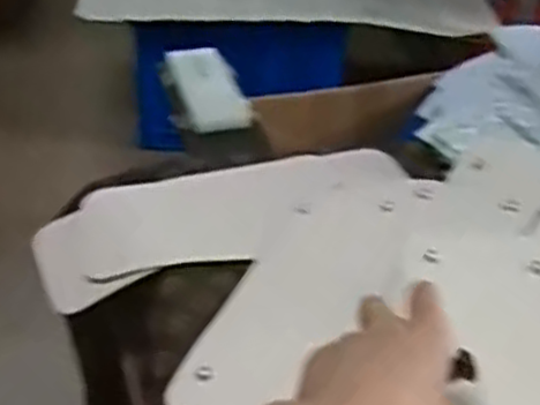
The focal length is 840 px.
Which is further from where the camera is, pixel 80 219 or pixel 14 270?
pixel 14 270

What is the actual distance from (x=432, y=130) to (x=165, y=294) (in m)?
0.322

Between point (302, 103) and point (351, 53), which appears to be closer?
point (302, 103)

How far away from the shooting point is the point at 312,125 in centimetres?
161.8

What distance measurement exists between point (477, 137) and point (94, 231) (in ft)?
1.196

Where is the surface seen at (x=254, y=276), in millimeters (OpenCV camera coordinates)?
(-13, 60, 684)

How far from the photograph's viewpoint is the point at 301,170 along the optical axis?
0.814 metres

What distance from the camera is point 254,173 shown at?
31.50 inches

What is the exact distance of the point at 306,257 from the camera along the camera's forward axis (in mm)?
683

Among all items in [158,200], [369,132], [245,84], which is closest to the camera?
[158,200]

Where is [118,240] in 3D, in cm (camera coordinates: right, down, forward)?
(-13.4, 3.4, 73.9)

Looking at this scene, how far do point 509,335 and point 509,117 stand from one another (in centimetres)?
26.3

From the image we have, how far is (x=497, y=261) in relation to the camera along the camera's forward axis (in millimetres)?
625

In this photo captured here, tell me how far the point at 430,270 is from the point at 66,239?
1.083 ft

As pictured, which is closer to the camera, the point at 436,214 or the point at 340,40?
the point at 436,214

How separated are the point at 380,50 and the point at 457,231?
1611 millimetres

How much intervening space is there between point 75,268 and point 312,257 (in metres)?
0.209

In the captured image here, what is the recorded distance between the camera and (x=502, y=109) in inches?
30.90

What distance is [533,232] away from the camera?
660 millimetres

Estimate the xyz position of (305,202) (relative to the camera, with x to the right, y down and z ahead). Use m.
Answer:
(0.032, 0.000, 0.774)

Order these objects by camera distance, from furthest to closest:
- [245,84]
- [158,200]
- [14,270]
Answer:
[245,84] > [14,270] > [158,200]

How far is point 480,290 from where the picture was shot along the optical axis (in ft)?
1.983

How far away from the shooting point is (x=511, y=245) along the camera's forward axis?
2.109ft
